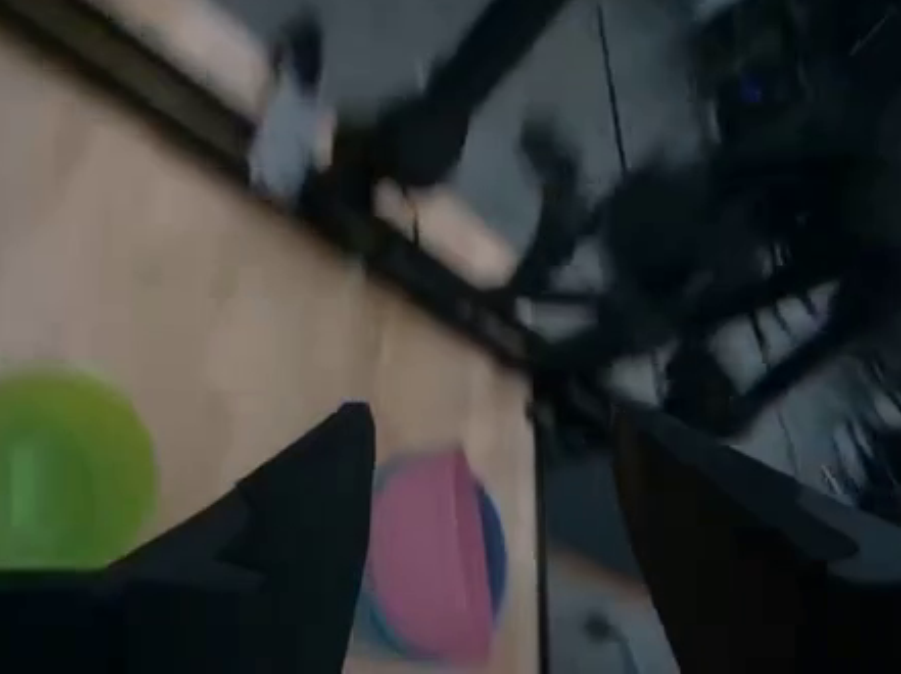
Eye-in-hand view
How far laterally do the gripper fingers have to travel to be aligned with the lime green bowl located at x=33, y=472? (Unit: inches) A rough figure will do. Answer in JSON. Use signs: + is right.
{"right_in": -10}
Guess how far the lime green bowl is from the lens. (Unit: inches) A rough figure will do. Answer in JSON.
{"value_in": 15}
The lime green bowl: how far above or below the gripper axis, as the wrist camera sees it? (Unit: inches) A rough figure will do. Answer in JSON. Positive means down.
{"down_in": 7}
